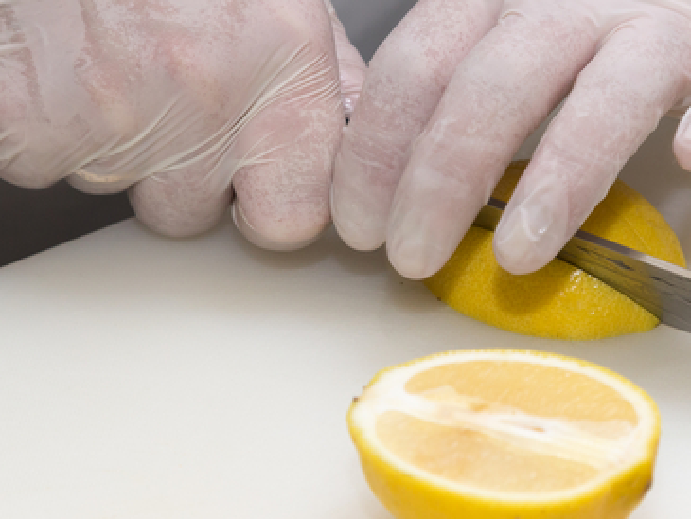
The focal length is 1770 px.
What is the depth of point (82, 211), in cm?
63.0
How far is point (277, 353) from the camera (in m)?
0.49
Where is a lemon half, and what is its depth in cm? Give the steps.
Pixel: (508, 451)
Opposite edges: (353, 436), (652, 466)
Size in the image = √((652 - 353)² + (466 - 436)²) = 301 px
Physical size ≈ 6.9 cm
Depth = focal length × physical size / size in the image = 1770 × 6.9 / 301 = 40.6 cm
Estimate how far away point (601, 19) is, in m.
0.49
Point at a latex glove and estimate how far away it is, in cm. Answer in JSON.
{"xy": [604, 17], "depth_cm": 49.4}
